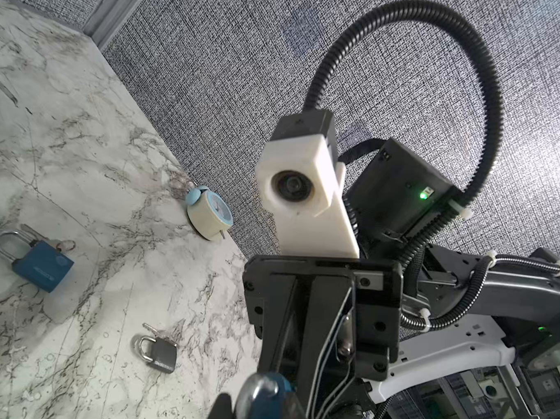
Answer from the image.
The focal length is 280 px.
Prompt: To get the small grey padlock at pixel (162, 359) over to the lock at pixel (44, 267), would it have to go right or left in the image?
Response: left

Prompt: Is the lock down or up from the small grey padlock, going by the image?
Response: up

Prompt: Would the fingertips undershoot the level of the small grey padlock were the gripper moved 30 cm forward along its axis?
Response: no

